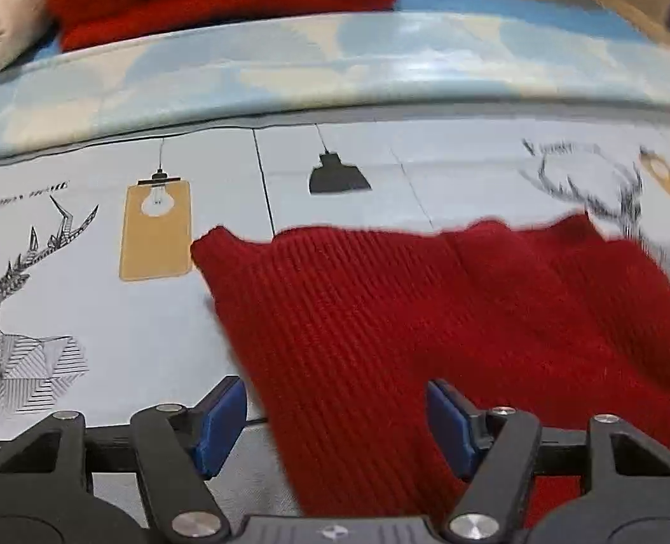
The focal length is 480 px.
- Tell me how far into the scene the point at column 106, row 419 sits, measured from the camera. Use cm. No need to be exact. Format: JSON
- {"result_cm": 26}
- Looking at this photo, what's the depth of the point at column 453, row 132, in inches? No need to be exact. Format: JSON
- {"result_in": 20}
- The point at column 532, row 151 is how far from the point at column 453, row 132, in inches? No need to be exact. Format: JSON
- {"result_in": 4}
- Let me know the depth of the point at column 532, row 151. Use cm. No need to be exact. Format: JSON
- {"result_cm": 49}
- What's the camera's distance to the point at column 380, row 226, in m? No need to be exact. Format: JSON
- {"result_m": 0.39}
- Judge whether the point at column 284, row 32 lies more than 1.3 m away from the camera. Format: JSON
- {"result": false}
